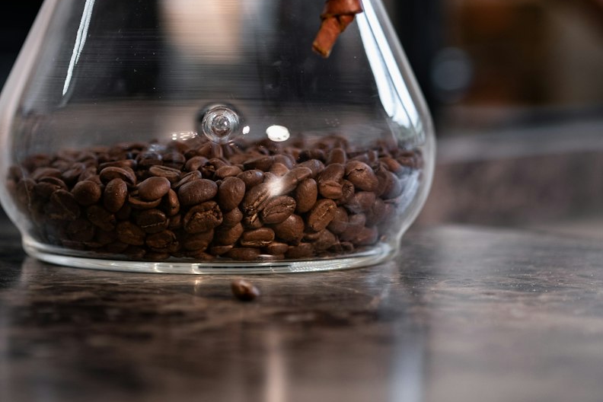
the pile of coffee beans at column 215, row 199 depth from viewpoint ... 62.0 centimetres
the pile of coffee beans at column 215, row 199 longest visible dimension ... 11.2 centimetres
